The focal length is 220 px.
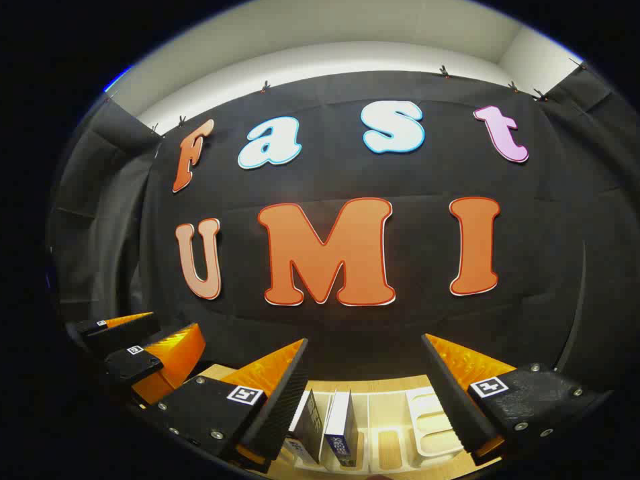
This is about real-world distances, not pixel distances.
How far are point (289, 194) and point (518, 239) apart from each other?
0.671 metres

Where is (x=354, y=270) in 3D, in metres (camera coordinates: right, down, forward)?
(0.083, 0.085, 0.516)

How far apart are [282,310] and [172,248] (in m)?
0.517

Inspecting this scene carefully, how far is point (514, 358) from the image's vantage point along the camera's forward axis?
16.84 inches

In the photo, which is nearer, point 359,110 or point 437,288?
point 437,288

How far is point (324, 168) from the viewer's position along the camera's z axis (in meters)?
0.568

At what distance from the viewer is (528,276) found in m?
0.415

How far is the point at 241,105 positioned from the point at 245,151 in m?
0.258

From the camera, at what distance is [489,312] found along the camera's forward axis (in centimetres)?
45.0

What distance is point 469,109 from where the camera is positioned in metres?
0.474

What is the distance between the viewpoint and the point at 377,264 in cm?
50.3

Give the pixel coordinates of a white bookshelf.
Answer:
[426,417]

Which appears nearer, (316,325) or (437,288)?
(437,288)

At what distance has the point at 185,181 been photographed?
0.687 m

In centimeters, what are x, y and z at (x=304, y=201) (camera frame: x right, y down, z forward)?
(-4.3, -11.6, 56.7)

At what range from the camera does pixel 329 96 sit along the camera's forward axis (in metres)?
0.602

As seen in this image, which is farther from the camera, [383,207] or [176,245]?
[176,245]

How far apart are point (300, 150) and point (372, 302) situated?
1.716 ft
